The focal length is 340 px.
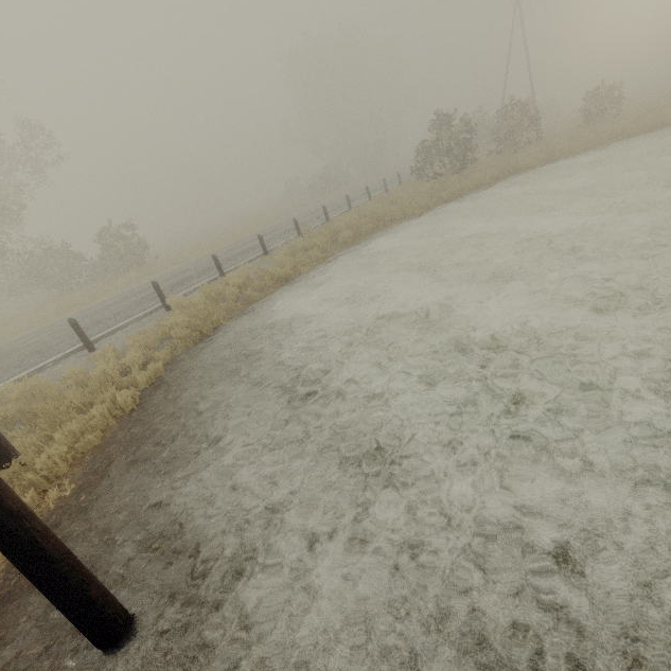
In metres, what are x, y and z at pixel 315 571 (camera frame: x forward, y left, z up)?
(2.93, 0.17, -2.04)

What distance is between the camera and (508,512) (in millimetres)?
2956

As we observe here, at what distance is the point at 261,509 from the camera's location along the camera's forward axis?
11.9 feet

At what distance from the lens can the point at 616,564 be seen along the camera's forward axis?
96.6 inches

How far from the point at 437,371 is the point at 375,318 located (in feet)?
7.84

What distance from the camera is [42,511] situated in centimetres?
445

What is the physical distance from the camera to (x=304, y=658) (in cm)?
242

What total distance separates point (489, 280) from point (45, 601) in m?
8.23

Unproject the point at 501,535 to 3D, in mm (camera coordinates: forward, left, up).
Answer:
(2811, -1375, -1656)

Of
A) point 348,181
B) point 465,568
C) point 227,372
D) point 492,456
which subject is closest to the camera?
point 465,568

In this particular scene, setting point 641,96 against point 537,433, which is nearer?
point 537,433

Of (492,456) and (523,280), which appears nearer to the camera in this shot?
(492,456)

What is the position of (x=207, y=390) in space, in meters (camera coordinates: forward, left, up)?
(6.22, 2.35, -1.01)

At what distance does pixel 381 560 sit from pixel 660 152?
1859 centimetres

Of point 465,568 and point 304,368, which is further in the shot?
point 304,368

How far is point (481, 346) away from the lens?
5.24m

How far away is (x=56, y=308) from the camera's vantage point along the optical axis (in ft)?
58.1

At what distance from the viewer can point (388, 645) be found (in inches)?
93.5

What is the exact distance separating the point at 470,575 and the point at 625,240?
25.9 feet

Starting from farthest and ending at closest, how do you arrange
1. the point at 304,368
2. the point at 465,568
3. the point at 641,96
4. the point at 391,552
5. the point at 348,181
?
the point at 348,181
the point at 641,96
the point at 304,368
the point at 391,552
the point at 465,568

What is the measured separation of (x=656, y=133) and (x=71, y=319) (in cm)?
2572

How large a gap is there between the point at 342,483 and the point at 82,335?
937 cm

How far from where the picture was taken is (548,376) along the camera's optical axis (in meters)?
4.28
